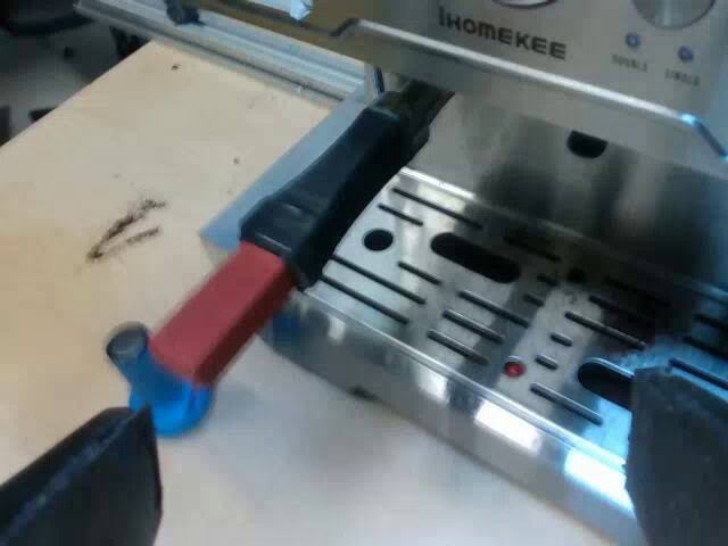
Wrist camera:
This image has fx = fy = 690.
straight-line distance the espresso machine at <512, 125> to the portafilter handle at <330, 217> = 6 in
straight-line distance the spot at <162, 31> to the spot at <572, 239> = 19 in
straight-line distance the spot at <556, 272> to the spot at <445, 31> = 8 in
straight-line distance the spot at <666, 31> to the spot at <333, 381> = 11 in
depth reading for the espresso machine at <512, 125> = 15 in
the portafilter handle at <330, 217> camera depth = 11 in
